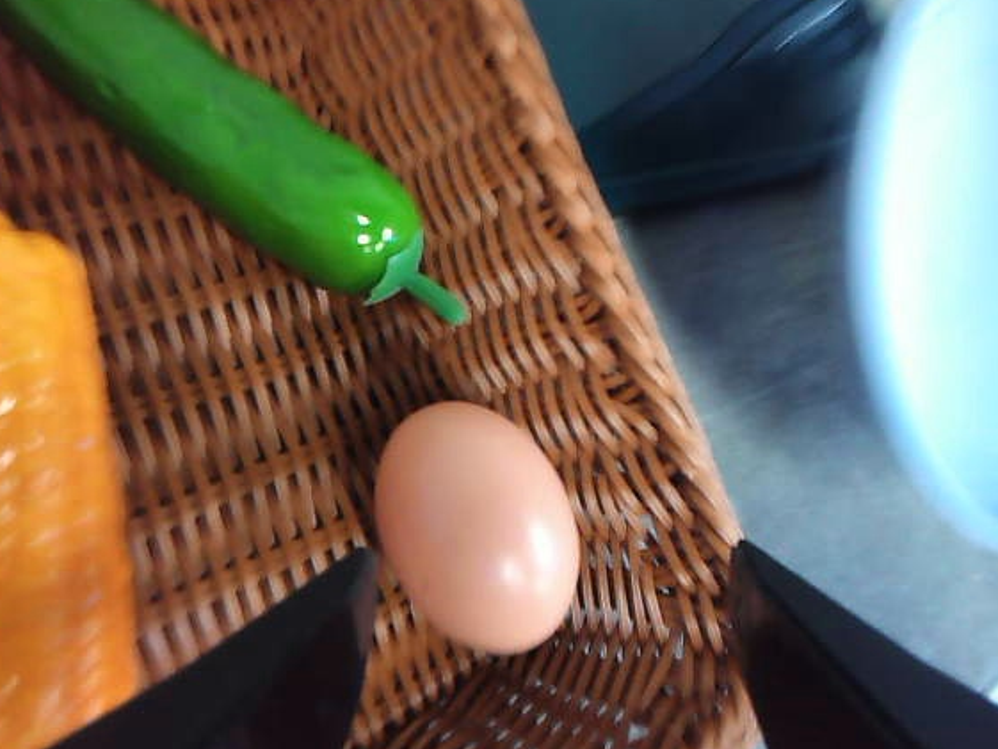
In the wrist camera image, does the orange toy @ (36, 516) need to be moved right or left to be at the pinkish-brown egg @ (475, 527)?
Right
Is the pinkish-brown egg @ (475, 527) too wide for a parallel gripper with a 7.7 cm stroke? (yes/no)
No
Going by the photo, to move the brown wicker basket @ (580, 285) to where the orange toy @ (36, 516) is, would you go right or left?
Left
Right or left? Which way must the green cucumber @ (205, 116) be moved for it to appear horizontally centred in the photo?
Right
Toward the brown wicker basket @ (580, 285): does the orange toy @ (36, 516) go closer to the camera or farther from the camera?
Farther
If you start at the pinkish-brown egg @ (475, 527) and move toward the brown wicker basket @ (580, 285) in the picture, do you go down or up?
Up
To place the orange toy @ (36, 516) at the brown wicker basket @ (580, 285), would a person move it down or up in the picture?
Up
